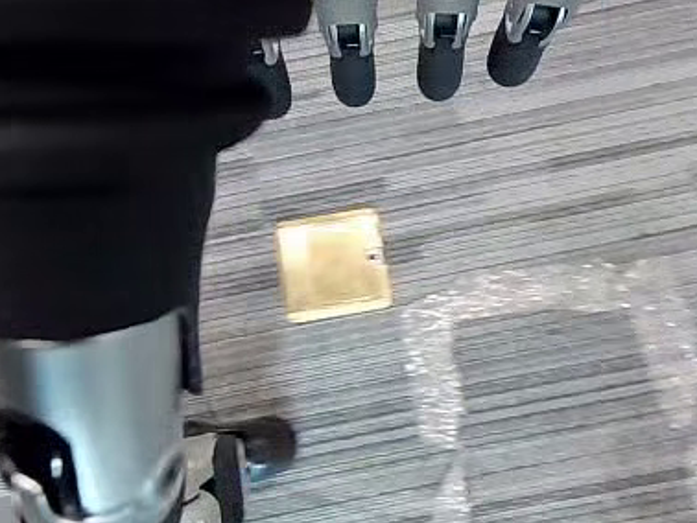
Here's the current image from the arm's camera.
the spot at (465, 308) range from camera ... 59 centimetres
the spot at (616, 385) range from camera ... 56 centimetres
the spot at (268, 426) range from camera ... 56 centimetres
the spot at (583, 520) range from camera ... 54 centimetres
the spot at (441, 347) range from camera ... 58 centimetres
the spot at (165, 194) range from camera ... 6 centimetres
